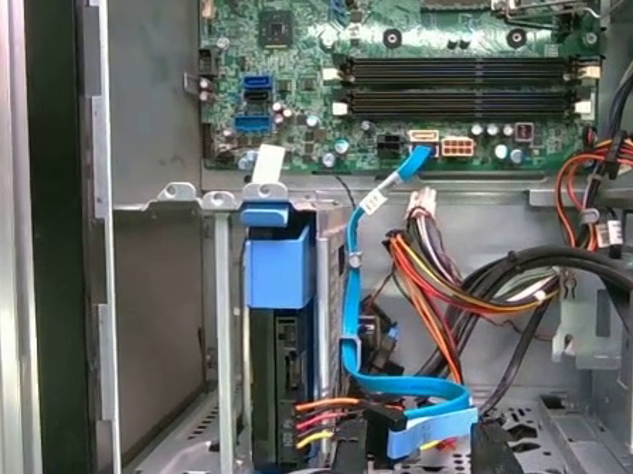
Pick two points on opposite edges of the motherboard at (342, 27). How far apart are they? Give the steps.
True size ≈ 24.9 cm
Opposite edges: (200, 25), (599, 31)
Size in pixels = √((599 - 200)² + (31 - 25)²) = 399 px
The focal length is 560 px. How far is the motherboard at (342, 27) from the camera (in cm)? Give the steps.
Distance from the camera = focal length · true size / size in pixels = 560 · 24.9 / 399 = 34.9 cm
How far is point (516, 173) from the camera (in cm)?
35.8
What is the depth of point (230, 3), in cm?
35.2
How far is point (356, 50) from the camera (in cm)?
35.1
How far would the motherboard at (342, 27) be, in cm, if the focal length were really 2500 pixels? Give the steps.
Distance from the camera = focal length · true size / size in pixels = 2500 · 24.9 / 399 = 156.0 cm
